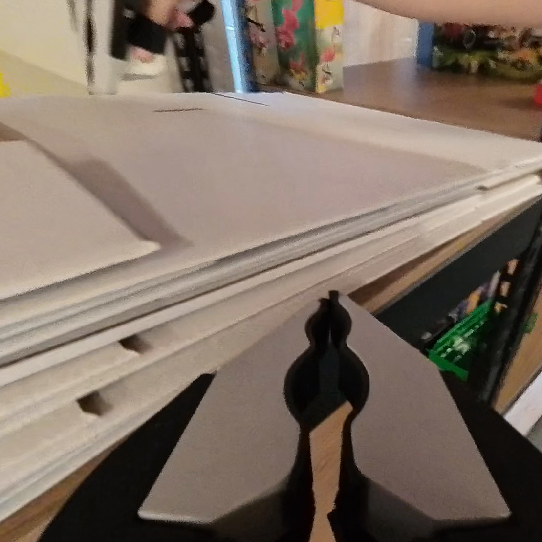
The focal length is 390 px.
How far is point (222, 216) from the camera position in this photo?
0.517 feet

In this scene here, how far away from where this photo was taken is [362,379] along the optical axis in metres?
0.09

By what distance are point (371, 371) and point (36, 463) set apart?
0.305 ft

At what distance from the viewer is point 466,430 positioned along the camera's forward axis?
7.0 cm

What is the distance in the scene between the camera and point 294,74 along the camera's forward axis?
709 millimetres

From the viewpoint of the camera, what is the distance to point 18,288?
0.321 ft

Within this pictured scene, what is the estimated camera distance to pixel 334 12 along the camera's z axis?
64.9cm

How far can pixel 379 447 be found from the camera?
0.227 ft

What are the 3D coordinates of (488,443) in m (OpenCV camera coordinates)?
(0.043, 0.033, 0.066)

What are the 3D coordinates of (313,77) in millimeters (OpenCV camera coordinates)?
(82, -297, 680)

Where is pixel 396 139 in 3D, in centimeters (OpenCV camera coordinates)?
(9.8, -9.4, 29.8)

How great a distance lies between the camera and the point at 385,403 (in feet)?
0.26

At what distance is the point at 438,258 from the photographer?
9.16 inches
